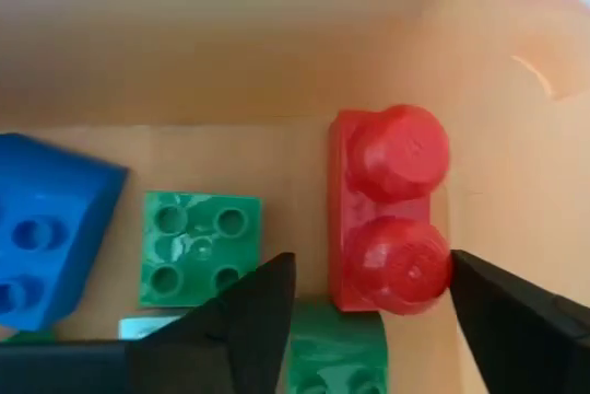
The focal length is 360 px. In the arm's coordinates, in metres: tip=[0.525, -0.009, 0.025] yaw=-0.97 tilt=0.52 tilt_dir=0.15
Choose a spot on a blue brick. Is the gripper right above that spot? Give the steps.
Blue brick: at (39, 229)
Where the gripper would land: (369, 262)
Error right in the image ≈ -0.088 m
Error up in the image ≈ 0.009 m
Image right, in the arm's axes = (cos(yaw), sin(yaw)) = (cos(-0.97), sin(-0.97)) = (0.565, -0.825)
Image up, in the arm's axes = (-sin(yaw), cos(yaw)) = (0.825, 0.565)
Move = error right × image right + error up × image up = -0.088 × (0.565, -0.825) + 0.009 × (0.825, 0.565) = (-0.042, 0.078) m
New position = tip + move = (0.525, -0.009) + (-0.042, 0.078) = (0.483, 0.069) m
Length of the move = √((-0.042)² + 0.078²) = 0.089 m
Lined up (within 0.02 m)? 0.089 ≥ 0.02, so no
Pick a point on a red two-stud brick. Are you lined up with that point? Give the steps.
Red two-stud brick: at (388, 208)
Where the gripper would land: (369, 262)
Error right in the image ≈ 0.002 m
Error up in the image ≈ 0.016 m
Image right, in the arm's axes = (cos(yaw), sin(yaw)) = (cos(-0.97), sin(-0.97)) = (0.565, -0.825)
Image up, in the arm's axes = (-sin(yaw), cos(yaw)) = (0.825, 0.565)
Move = error right × image right + error up × image up = 0.002 × (0.565, -0.825) + 0.016 × (0.825, 0.565) = (0.014, 0.007) m
New position = tip + move = (0.525, -0.009) + (0.014, 0.007) = (0.539, -0.002) m
Length of the move = √(0.014² + 0.007²) = 0.016 m
Lined up (within 0.02 m)? 0.016 < 0.02, so yes
